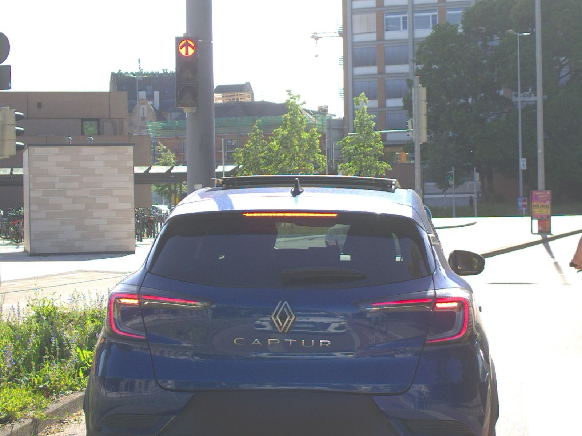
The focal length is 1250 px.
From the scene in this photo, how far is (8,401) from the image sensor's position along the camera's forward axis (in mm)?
7672

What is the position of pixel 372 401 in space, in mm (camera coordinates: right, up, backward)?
(321, -717, -4896)

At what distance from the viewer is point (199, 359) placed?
5.00 metres

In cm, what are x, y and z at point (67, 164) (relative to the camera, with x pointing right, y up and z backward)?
(-579, 137, -3221)

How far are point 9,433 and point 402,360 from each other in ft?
10.7

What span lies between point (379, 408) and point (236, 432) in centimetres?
59

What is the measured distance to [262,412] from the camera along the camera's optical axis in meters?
5.05

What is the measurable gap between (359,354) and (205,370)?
0.63 m

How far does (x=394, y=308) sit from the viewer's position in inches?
196

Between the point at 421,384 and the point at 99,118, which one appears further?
the point at 99,118

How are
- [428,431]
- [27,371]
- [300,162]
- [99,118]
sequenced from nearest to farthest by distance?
[428,431]
[27,371]
[300,162]
[99,118]

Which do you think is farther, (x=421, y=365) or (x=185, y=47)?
(x=185, y=47)

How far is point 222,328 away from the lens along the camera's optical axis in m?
4.96

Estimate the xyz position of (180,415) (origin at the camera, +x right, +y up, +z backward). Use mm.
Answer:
(-440, -782, -4971)

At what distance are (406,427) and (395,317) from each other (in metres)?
0.43

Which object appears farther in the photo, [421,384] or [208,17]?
[208,17]

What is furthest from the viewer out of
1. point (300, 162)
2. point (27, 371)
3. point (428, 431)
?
point (300, 162)

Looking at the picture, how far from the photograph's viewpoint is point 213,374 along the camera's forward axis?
4.94m

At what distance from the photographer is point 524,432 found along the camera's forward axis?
8076 mm

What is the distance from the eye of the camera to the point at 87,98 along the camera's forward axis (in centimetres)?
6973

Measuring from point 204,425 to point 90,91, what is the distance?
6619 cm

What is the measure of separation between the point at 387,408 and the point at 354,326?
347 millimetres

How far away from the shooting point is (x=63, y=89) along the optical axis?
69.6 meters
